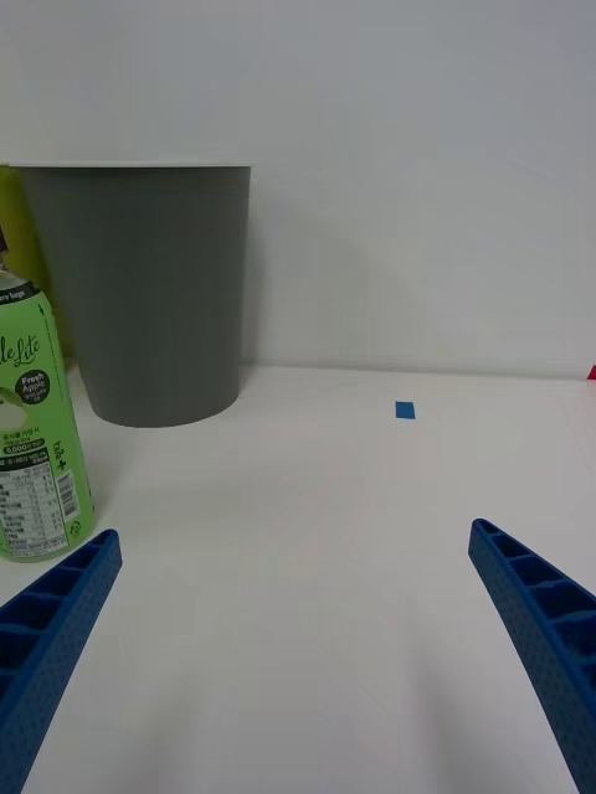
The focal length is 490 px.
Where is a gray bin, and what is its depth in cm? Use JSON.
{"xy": [143, 293], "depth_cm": 40.0}
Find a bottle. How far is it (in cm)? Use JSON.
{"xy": [35, 441], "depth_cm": 27.2}
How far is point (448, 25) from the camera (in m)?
0.44
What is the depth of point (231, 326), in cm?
46.8
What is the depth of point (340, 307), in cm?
57.2
